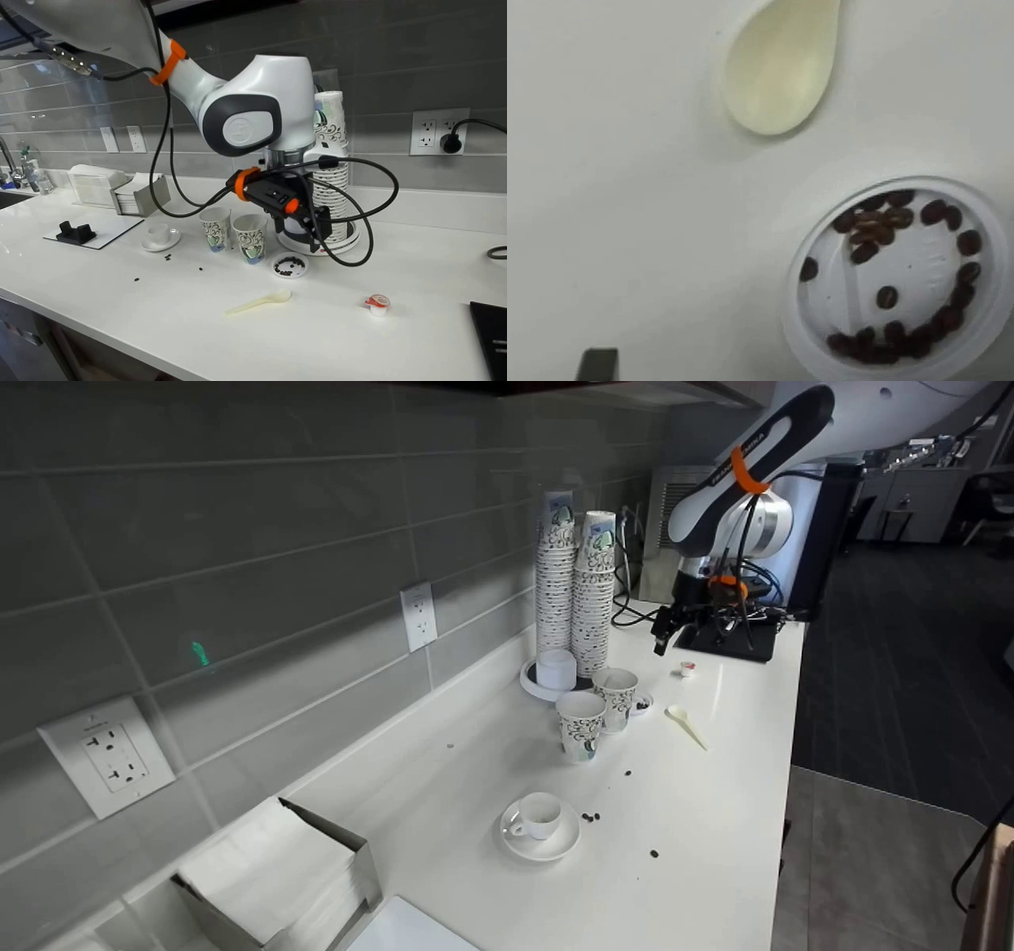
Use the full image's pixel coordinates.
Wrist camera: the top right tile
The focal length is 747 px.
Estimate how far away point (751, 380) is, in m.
0.310
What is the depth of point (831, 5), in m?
0.240
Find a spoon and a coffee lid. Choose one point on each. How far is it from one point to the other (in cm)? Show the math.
Spoon: pixel (785, 58), depth ≈ 24.6 cm
Coffee lid: pixel (923, 269), depth ≈ 29.2 cm
Gap across the image ≈ 9.2 cm
Depth gap = 29.2 - 24.6 = 4.6 cm
Straight-line distance = √(gap across the image² + depth gap²) = √(9.2² + 4.6²) = 10.3 cm
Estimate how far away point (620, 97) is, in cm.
25.4
